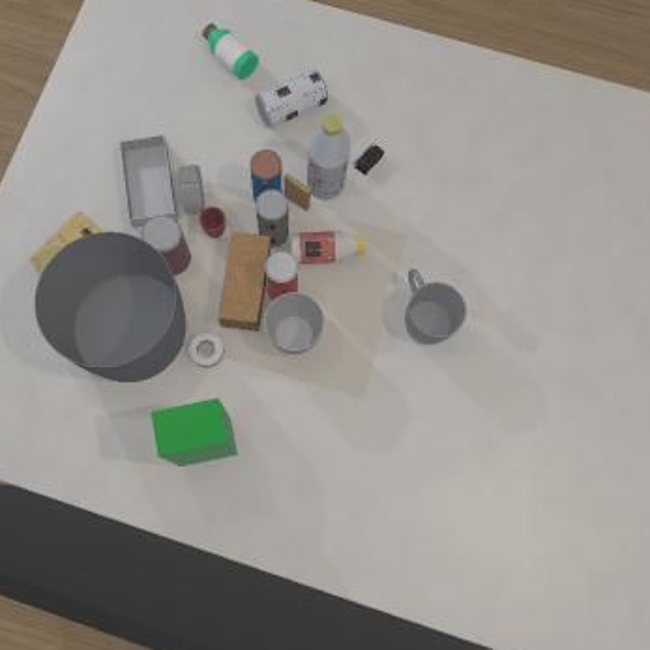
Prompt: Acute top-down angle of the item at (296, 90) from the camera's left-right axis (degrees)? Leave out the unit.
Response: 28

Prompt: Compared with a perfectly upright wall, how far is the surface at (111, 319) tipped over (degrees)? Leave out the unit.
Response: 90

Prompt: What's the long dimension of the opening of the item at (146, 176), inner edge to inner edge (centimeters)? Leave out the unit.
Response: 15.3

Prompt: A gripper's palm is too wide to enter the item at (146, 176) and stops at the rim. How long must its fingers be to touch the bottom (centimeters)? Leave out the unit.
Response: 3.4

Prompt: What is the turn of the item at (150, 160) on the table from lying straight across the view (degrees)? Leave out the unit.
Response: 80

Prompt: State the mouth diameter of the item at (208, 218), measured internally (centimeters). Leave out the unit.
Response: 4.1

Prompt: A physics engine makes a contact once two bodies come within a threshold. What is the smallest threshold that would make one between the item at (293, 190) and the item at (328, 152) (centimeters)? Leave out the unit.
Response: 2.3

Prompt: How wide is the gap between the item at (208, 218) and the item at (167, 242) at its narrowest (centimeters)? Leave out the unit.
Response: 3.7

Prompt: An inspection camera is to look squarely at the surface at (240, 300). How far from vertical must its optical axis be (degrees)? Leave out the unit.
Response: 0

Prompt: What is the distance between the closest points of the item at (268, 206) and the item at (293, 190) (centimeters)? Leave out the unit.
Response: 4.5

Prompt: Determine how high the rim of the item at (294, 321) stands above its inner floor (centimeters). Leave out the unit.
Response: 8.9

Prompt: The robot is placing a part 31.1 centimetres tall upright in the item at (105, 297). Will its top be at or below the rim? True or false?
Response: False

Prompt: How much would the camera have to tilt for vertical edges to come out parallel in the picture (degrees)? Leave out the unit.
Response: 75

